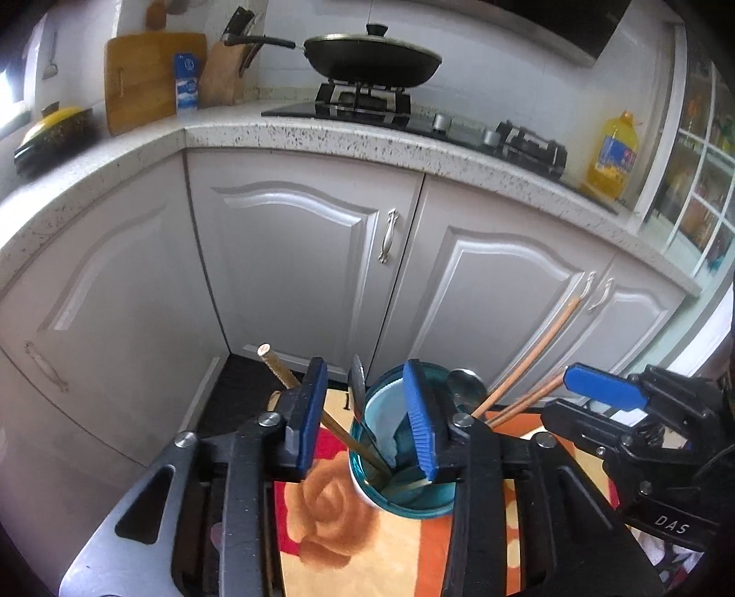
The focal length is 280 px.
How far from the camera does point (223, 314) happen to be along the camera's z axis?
0.733 m

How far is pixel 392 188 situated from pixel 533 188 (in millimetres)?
231

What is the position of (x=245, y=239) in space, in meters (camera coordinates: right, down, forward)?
(-0.243, -0.125, 0.542)

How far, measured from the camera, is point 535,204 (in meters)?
0.377

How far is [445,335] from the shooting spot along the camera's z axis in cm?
64.7

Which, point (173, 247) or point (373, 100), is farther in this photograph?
point (373, 100)

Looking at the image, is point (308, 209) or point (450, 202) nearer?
point (450, 202)

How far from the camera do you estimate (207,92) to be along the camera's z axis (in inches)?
22.25

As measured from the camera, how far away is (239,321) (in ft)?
2.424

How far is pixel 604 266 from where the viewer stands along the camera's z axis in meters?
0.437

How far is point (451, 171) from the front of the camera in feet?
1.226

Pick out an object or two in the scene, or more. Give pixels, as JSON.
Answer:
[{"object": "cup", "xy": [404, 501]}]

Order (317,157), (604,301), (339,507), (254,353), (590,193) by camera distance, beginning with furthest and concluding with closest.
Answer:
1. (254,353)
2. (604,301)
3. (590,193)
4. (317,157)
5. (339,507)

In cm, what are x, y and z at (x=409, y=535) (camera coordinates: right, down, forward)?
(5.1, 25.7, 22.7)

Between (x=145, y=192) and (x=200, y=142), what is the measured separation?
0.427 feet

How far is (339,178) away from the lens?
431 millimetres

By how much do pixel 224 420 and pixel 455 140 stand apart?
0.898m

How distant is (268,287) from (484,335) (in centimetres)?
51.7
